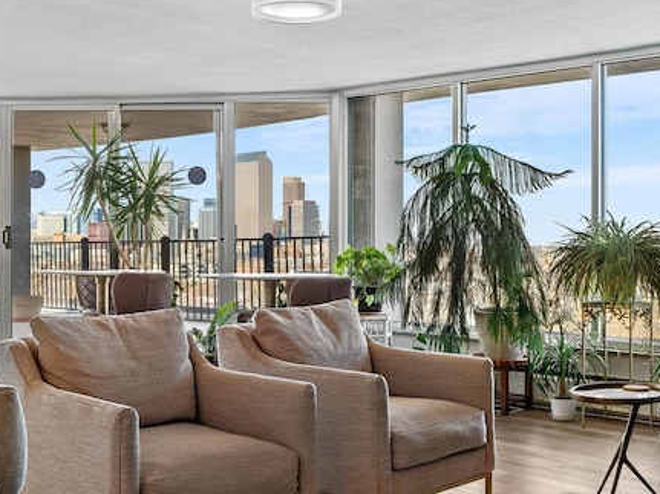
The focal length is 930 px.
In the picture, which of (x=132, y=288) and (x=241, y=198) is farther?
(x=241, y=198)

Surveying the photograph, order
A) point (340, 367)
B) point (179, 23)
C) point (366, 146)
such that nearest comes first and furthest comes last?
point (340, 367) → point (179, 23) → point (366, 146)

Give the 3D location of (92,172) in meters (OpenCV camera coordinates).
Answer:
(-1.94, -0.61, 7.53)

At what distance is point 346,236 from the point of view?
7716 millimetres

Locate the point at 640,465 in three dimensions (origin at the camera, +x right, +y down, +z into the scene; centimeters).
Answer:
(157, 110, 476)

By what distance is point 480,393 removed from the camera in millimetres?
3773

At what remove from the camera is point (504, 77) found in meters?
6.75

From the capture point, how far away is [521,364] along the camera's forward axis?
6.16m

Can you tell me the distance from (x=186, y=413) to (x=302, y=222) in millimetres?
4463

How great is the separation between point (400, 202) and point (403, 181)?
0.17 m

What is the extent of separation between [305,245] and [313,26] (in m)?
2.81

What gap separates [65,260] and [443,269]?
11.3ft

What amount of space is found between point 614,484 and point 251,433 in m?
1.45

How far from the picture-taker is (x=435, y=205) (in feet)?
20.5

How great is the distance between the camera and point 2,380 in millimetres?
3257

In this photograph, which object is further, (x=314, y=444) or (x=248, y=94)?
(x=248, y=94)

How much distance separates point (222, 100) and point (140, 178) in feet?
3.14

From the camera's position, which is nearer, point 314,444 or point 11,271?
point 314,444

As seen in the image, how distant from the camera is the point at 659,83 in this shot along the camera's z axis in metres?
6.02

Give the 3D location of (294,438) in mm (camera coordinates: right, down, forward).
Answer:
(-118, 637, 3102)

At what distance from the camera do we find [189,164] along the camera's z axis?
7778 millimetres

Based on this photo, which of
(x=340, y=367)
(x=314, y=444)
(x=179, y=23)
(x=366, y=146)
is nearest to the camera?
(x=314, y=444)

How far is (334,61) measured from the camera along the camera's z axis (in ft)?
20.9
